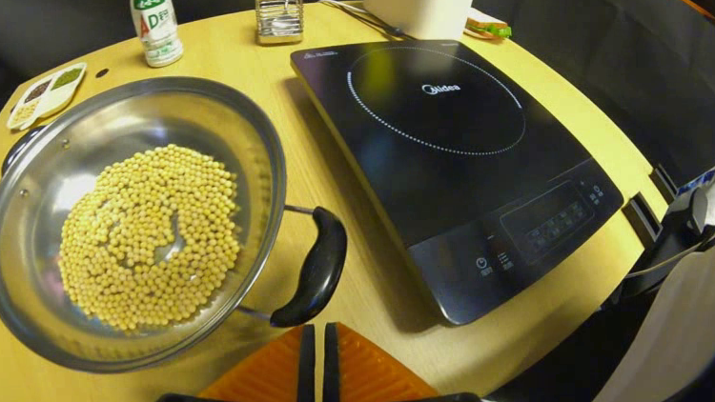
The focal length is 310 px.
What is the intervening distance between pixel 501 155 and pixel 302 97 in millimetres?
242

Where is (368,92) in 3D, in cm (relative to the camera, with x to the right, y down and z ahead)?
(1.3, -12.0, 28.3)

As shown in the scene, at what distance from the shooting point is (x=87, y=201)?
0.21m

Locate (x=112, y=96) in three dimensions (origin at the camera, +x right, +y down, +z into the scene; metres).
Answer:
(-0.240, -0.117, 0.213)

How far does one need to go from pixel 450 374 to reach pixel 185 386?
7.85 inches

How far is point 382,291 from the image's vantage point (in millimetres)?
229

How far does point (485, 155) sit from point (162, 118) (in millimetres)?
311

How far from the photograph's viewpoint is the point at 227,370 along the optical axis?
174 millimetres

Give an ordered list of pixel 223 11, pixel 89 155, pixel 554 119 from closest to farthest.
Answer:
pixel 89 155
pixel 554 119
pixel 223 11

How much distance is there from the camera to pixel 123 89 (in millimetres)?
217

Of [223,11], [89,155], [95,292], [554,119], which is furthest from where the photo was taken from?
[223,11]

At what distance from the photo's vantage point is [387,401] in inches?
3.01

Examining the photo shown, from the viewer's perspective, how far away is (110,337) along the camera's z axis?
0.14 metres

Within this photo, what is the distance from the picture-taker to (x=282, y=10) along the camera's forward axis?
387 millimetres

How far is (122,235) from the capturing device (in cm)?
20.0

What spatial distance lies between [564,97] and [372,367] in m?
0.59

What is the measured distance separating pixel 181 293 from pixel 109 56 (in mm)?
579

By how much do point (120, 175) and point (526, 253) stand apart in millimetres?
366

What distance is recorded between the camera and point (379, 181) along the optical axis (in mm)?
224

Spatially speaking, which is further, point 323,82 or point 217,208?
point 323,82

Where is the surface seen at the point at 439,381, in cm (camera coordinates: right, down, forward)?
(6.9, 15.6, 19.0)

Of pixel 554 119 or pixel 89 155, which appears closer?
pixel 89 155

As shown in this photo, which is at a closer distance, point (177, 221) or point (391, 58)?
point (177, 221)
